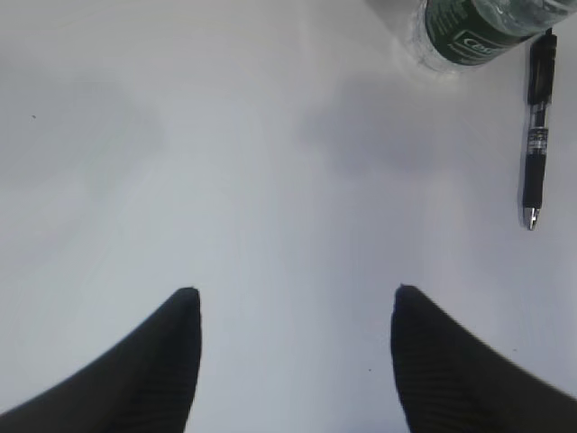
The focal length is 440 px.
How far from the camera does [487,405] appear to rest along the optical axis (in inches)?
2.67

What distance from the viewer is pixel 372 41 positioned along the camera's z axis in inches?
12.25

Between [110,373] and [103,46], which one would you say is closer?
[110,373]

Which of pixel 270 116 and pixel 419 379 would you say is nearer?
pixel 419 379

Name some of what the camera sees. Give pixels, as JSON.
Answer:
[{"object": "water bottle", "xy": [478, 32]}]

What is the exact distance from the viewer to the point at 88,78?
292 mm

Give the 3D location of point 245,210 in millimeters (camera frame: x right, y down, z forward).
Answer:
(-29, 6, 303)

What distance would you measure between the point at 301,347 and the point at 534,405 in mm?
252

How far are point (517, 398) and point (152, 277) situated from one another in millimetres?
261

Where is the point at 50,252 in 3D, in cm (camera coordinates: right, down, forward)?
(-15.4, 3.2, 29.0)

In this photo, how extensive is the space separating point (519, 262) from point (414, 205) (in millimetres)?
89

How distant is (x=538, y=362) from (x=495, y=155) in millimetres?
154

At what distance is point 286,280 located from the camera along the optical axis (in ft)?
1.004

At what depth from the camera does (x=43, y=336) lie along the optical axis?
0.290 m

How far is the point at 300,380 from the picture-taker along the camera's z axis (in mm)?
308

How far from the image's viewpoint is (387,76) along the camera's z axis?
313mm

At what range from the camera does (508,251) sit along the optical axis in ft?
1.061

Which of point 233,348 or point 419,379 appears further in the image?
point 233,348
